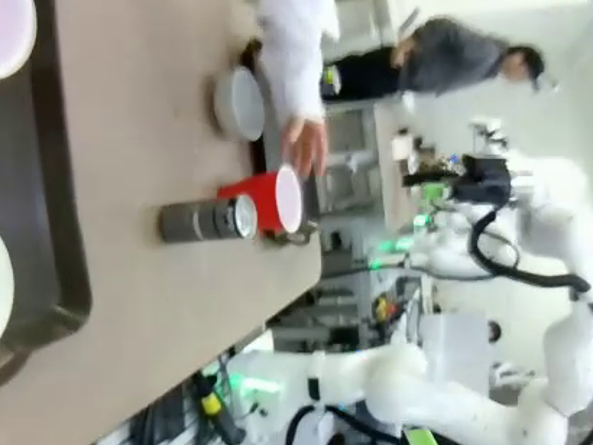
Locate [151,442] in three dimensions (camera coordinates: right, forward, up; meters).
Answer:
(-0.242, 0.817, -0.377)

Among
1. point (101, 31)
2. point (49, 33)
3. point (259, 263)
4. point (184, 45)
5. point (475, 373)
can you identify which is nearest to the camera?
point (49, 33)

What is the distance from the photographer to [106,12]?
58.8 cm

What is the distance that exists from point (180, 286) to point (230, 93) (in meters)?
0.317

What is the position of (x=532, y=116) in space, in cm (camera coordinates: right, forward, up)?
(227.7, 463.6, 102.7)

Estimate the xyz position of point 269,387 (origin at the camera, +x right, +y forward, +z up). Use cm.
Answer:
(-5.5, 113.2, -36.9)

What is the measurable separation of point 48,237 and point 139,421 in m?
0.463

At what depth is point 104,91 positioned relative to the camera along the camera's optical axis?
0.581 meters

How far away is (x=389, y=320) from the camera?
283.4 cm

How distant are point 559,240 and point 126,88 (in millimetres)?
753

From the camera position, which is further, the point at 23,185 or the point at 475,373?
the point at 475,373

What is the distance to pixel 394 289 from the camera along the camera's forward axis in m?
2.933

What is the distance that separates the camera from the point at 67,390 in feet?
1.618

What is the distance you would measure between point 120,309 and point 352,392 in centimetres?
61.3

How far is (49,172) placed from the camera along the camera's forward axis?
0.464 m

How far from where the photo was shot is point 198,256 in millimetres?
769

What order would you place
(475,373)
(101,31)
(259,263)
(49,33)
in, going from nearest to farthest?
1. (49,33)
2. (101,31)
3. (259,263)
4. (475,373)

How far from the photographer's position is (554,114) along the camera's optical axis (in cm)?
454.2

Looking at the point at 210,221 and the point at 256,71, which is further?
the point at 256,71

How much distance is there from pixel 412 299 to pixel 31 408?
2764 mm

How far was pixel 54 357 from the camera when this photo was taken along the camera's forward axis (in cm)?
47.8

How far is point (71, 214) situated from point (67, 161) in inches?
2.04

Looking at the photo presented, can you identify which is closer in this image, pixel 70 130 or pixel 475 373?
pixel 70 130
